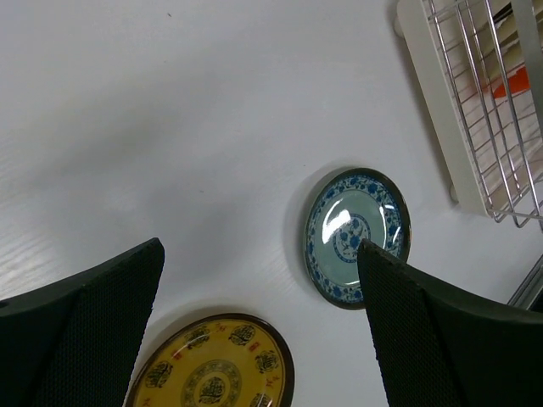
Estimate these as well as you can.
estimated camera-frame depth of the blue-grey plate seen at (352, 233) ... 14.3 inches
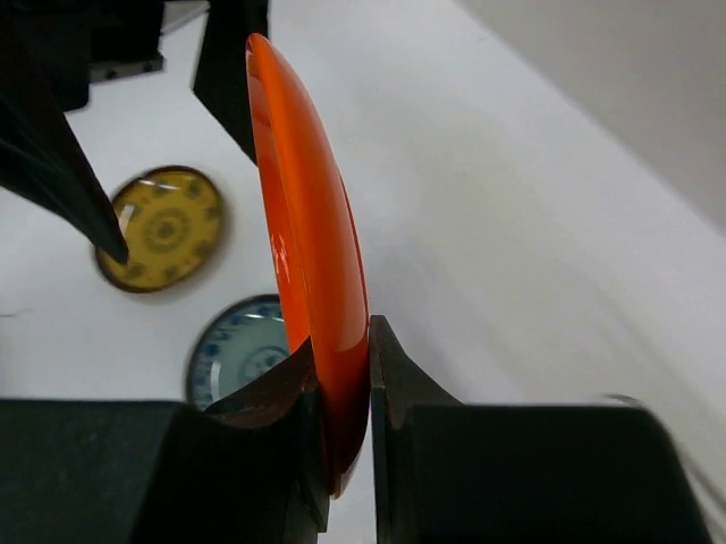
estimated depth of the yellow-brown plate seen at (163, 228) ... 19.0 inches
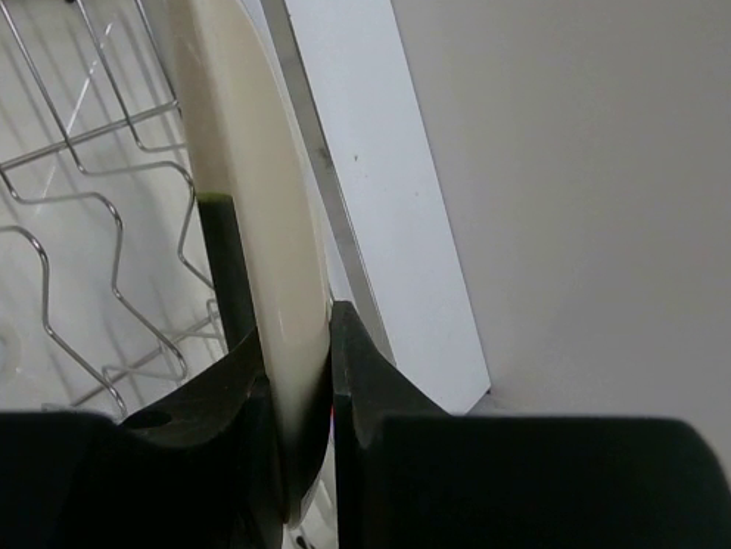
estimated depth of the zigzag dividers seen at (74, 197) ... 10.8 inches
